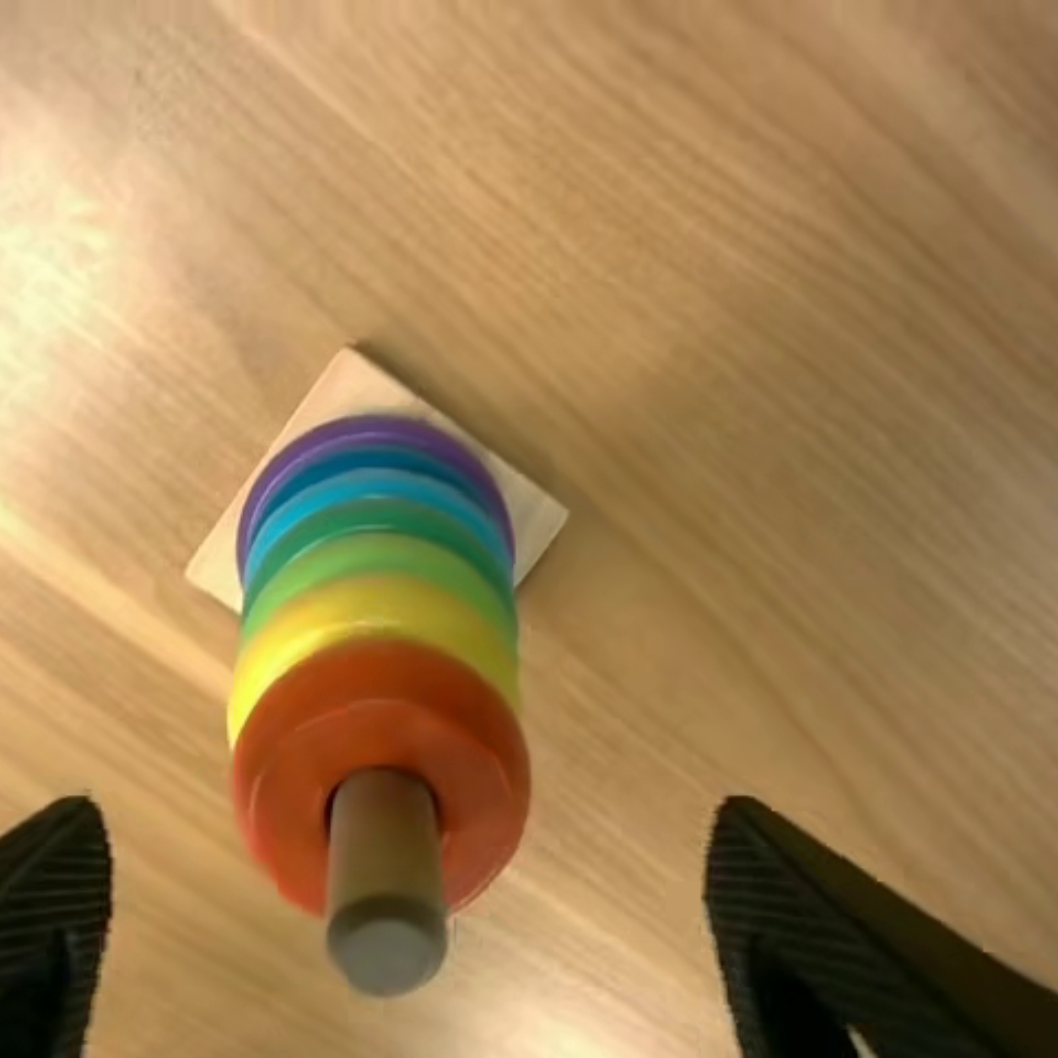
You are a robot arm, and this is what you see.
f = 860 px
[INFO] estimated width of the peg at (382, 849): 1.3 cm.
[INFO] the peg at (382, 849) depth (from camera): 10.3 cm.
